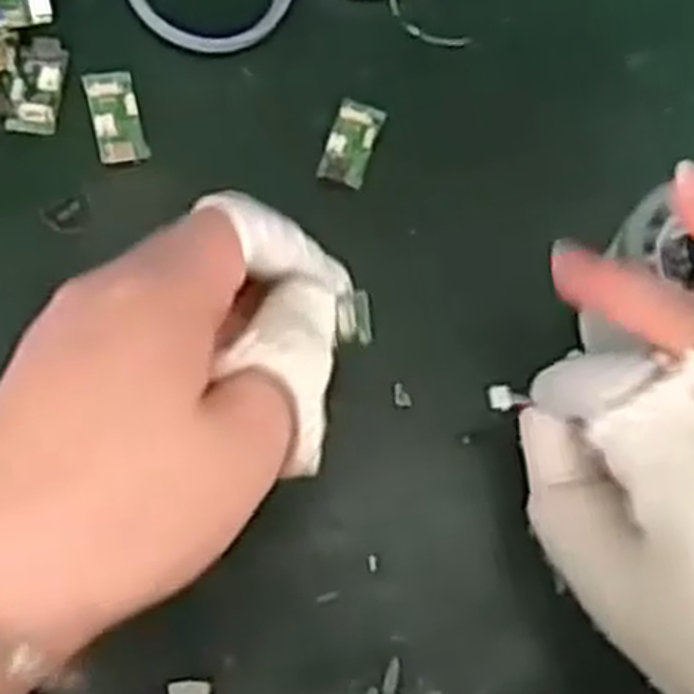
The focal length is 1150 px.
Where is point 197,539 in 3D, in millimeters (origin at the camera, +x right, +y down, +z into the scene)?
(-35, 45, 270)

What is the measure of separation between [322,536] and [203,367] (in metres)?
0.100

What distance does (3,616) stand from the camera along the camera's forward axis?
0.246 m

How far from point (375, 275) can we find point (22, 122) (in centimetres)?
12.5

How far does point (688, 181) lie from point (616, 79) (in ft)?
0.362

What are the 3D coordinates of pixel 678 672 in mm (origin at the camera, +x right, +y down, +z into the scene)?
(87, 85, 295)

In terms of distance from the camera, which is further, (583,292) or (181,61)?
(181,61)

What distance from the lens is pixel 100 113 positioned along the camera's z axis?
384 millimetres

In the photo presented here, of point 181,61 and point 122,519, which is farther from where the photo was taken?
point 181,61

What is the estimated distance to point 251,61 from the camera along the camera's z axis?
1.314ft

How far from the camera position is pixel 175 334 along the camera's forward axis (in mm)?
274

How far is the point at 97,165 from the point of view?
381mm

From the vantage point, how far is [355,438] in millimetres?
365

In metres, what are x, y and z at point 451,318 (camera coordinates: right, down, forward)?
(0.035, -0.010, 0.380)

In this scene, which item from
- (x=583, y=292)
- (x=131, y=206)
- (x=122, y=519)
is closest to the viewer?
(x=122, y=519)

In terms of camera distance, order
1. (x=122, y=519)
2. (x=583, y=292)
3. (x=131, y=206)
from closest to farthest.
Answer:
1. (x=122, y=519)
2. (x=583, y=292)
3. (x=131, y=206)

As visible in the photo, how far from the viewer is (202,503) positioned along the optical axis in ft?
0.881

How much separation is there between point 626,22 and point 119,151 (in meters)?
0.185

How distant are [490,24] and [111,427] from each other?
0.737 ft

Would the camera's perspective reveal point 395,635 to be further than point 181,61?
No

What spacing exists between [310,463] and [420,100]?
0.165 metres

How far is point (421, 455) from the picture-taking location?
14.43 inches

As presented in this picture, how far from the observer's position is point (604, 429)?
28.4 cm
